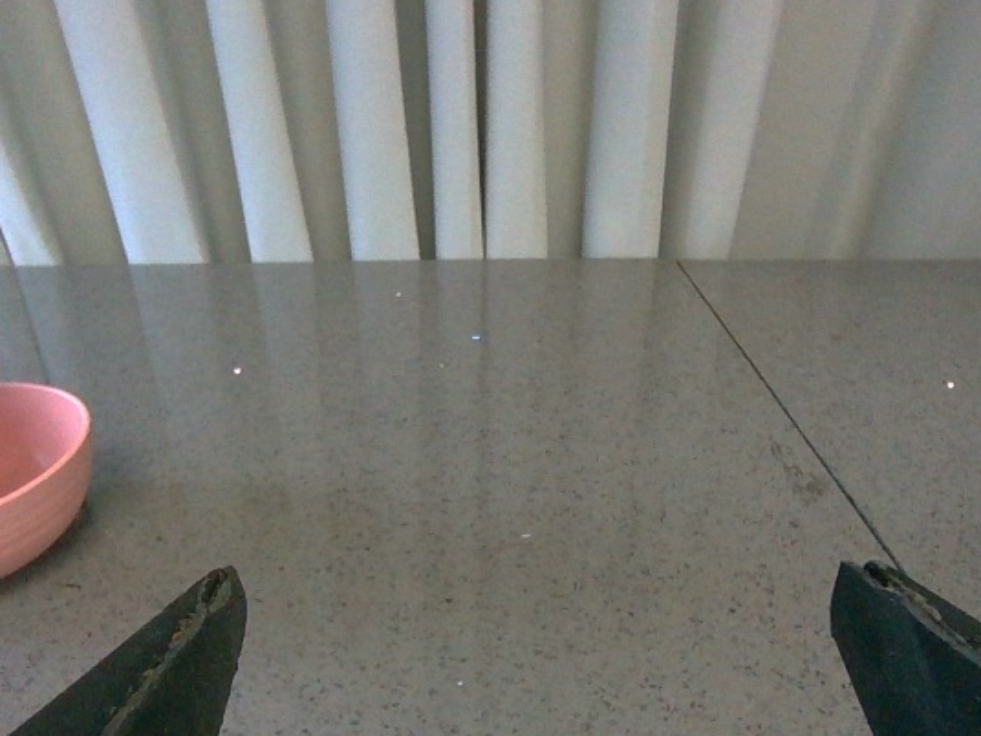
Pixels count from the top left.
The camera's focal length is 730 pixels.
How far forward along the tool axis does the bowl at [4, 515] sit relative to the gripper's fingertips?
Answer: 157mm
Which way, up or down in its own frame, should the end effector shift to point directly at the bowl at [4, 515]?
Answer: down
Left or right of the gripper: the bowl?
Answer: left
